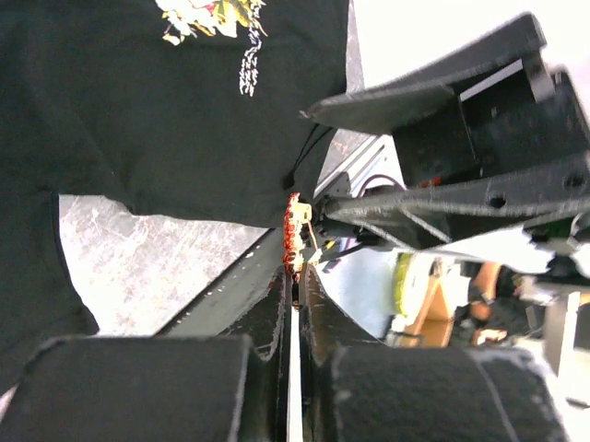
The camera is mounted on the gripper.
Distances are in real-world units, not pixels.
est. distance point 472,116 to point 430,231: 0.073 meters.
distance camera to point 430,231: 0.222 meters.
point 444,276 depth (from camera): 1.332 meters.
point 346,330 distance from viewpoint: 0.081 meters.
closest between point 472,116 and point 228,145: Point 472,116.
